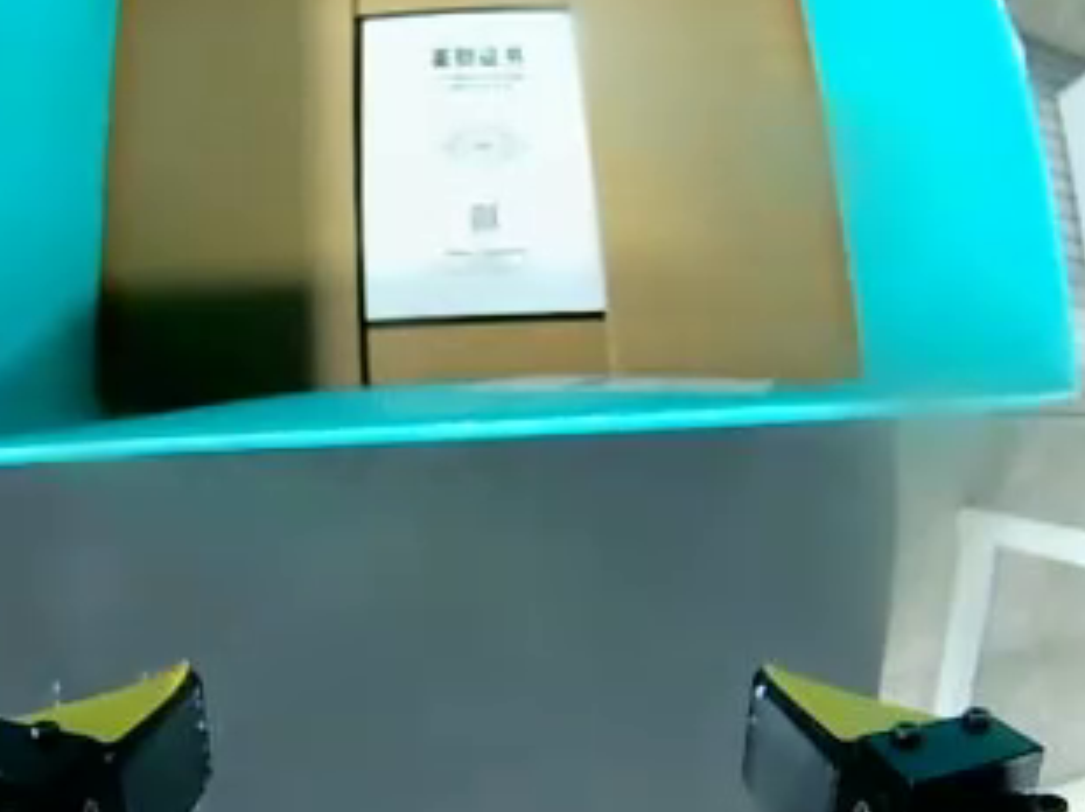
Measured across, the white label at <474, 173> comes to 11.2 centimeters.
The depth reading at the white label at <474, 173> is 34.6 centimeters.
